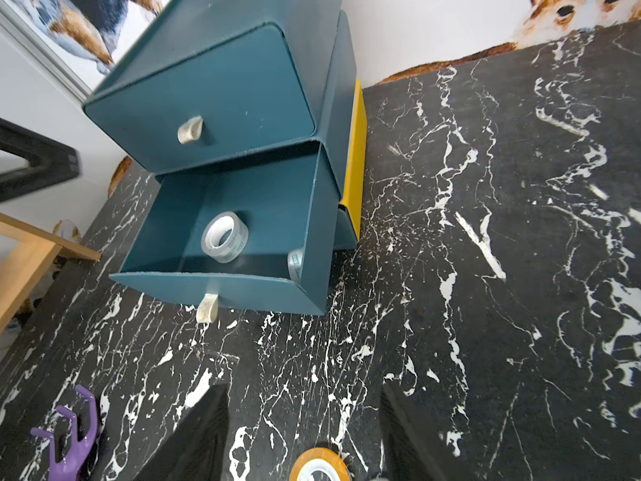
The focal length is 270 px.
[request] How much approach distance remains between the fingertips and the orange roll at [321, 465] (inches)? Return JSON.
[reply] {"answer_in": 2.4}
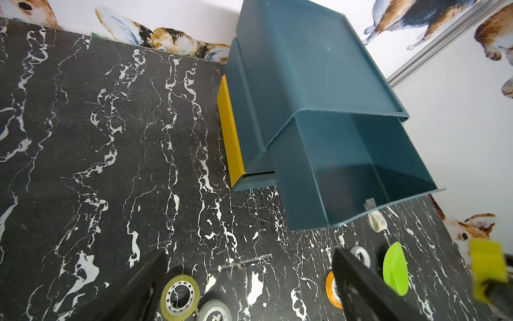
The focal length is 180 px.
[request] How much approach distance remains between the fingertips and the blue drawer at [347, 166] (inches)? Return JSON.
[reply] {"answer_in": 6.3}
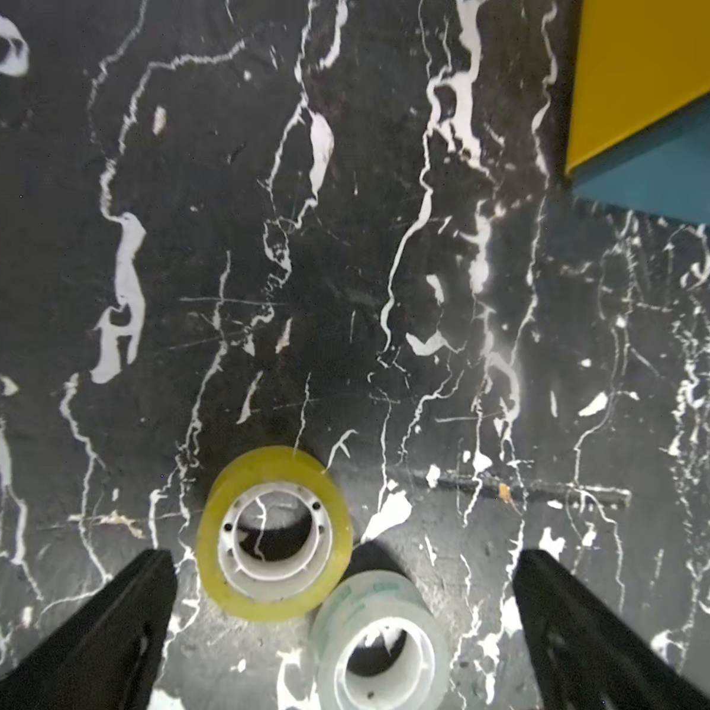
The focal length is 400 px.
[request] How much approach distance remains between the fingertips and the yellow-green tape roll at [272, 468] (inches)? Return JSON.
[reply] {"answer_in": 1.3}
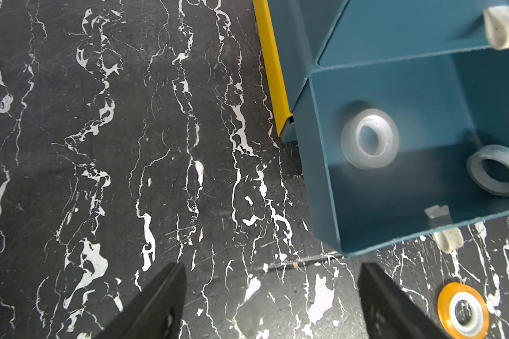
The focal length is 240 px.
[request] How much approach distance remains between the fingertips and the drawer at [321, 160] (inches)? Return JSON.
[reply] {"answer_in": 2.8}
